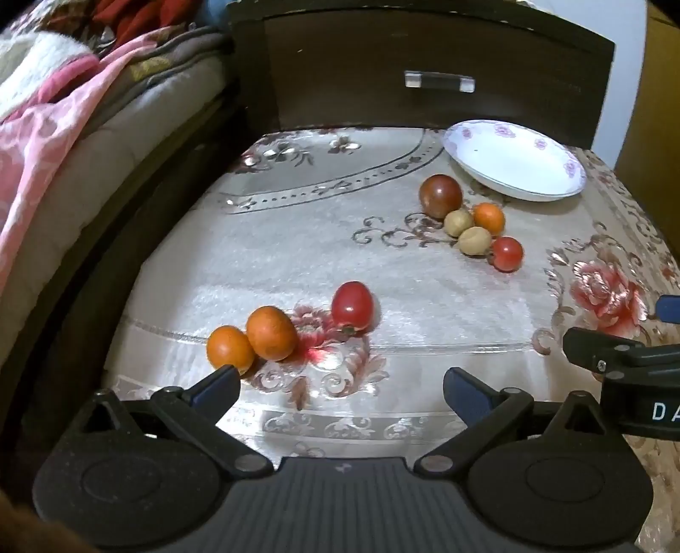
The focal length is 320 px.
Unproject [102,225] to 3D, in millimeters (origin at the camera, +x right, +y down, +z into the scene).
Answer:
(-195, -57, 199)

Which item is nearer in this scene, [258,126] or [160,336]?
[160,336]

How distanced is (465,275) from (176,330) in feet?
0.767

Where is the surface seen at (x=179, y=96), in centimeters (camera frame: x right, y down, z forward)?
(-17.9, -21.8, 26.3)

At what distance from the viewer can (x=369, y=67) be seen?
0.336 meters

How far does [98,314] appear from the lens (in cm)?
18.6

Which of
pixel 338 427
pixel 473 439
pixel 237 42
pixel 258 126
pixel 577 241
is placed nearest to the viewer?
pixel 473 439

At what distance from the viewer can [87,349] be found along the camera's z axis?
17.1 cm

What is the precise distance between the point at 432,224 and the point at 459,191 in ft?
0.135

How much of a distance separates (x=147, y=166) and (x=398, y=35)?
332mm

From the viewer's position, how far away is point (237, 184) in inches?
13.26

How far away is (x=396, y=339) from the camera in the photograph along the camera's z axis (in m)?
0.214

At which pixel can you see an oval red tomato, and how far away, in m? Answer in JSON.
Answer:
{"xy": [352, 309], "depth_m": 0.205}

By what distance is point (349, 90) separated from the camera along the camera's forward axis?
36.5 cm

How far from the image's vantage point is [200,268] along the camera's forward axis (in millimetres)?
257

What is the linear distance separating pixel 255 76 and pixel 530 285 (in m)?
0.422

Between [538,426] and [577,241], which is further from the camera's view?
[577,241]

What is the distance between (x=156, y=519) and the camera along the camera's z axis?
3.8cm
